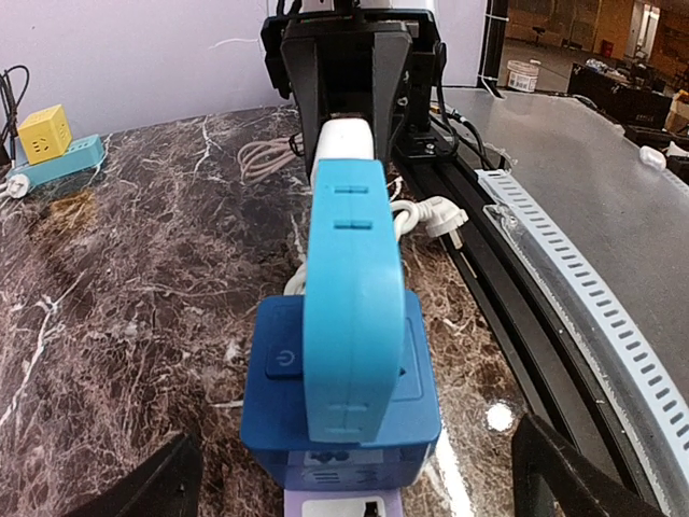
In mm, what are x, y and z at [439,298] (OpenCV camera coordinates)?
(73, 27, 252)

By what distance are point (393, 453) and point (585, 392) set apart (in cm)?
17.3

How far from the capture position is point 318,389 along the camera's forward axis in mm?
64

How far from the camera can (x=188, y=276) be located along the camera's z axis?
271 mm

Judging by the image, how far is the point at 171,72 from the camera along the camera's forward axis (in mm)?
545

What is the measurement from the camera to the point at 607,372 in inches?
7.63

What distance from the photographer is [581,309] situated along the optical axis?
236mm

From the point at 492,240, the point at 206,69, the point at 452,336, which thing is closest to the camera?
the point at 452,336

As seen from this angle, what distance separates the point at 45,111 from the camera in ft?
1.253

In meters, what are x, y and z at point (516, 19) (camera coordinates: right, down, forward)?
(2.710, -3.602, 4.273)

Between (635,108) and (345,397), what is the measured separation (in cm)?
377.9

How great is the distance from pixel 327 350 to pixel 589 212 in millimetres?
391

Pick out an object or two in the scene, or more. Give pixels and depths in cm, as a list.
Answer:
- purple strip (339, 504): 12.9 cm
- cube (339, 377): 6.2 cm

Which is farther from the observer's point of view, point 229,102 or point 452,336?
point 229,102

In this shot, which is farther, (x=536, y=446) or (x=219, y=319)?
(x=219, y=319)

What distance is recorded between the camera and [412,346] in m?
0.114

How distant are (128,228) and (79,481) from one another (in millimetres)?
238

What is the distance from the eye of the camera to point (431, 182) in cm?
36.7
